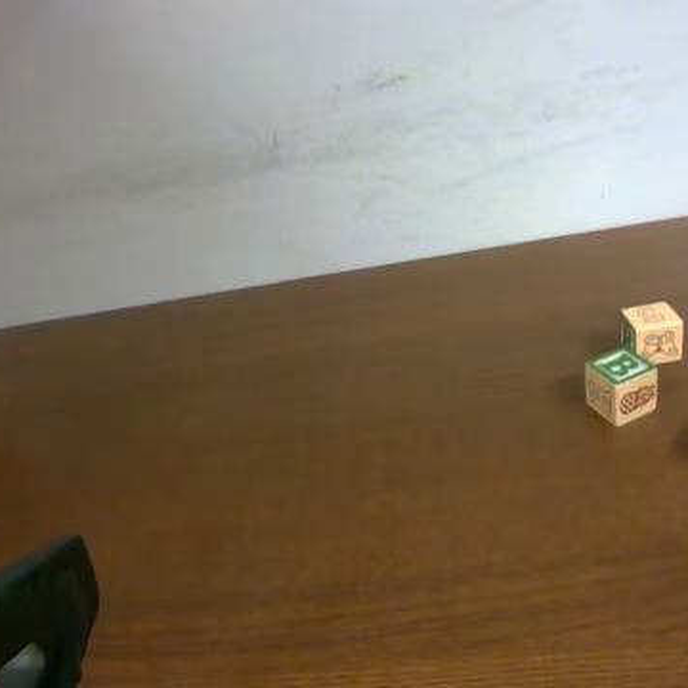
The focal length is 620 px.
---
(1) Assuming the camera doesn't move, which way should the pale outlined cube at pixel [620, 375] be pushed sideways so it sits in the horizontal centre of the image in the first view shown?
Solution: left
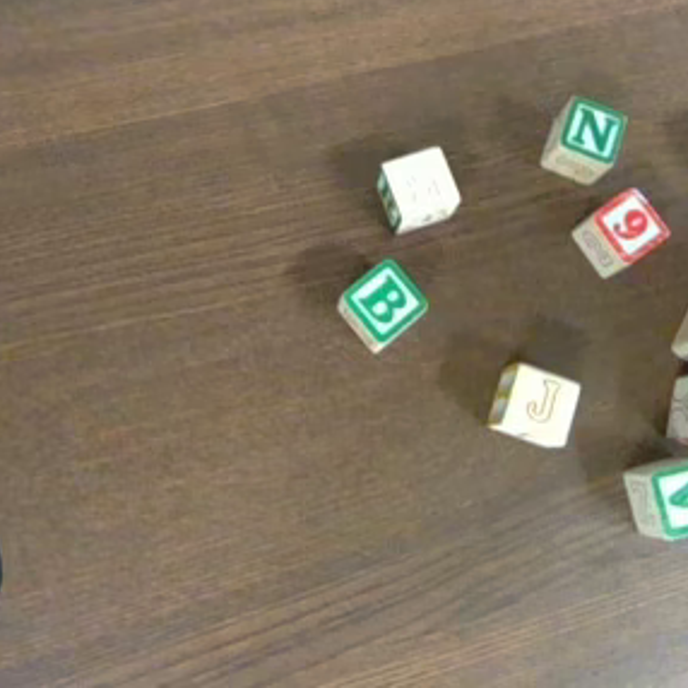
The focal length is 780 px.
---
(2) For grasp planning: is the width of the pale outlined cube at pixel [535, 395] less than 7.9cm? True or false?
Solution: true
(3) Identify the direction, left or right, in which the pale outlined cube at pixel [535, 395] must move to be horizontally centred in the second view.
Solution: left
